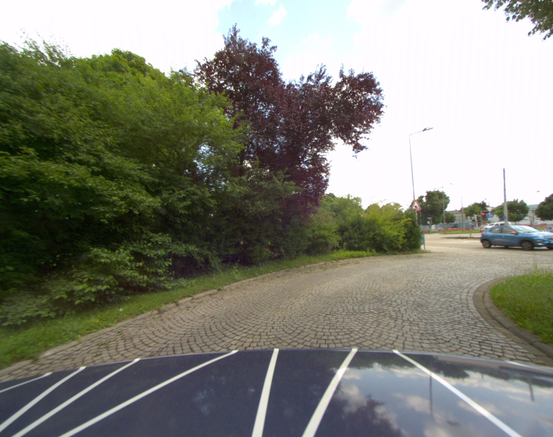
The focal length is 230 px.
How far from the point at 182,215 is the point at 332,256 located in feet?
33.7

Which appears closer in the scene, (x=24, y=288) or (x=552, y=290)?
(x=24, y=288)

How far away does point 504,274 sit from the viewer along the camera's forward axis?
29.1 ft

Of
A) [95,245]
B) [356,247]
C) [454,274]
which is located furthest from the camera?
[356,247]

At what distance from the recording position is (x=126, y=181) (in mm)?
4975

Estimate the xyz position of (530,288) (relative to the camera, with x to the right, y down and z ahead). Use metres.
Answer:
(6.78, 1.86, 6.06)

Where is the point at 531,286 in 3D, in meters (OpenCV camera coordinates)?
(7.12, 1.92, 6.34)

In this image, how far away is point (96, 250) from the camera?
16.7ft

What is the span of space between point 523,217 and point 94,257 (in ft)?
327

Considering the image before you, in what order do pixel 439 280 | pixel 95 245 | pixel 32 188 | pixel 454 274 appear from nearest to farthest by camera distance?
pixel 32 188 < pixel 95 245 < pixel 439 280 < pixel 454 274

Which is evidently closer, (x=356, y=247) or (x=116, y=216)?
(x=116, y=216)

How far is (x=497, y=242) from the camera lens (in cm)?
1482

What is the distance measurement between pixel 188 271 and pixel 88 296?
3684 millimetres

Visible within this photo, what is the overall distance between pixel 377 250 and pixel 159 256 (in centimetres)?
1358

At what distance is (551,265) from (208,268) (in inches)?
578

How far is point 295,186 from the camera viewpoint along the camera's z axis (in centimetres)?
1196

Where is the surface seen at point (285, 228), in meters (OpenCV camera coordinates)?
(0.48, 0.52, 11.99)

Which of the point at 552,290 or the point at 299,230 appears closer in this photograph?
the point at 552,290

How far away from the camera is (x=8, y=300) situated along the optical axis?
380 cm

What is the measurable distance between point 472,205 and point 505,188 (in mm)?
29633

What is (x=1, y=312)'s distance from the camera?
3547 mm

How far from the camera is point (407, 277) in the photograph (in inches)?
346

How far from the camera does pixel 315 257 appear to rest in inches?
543
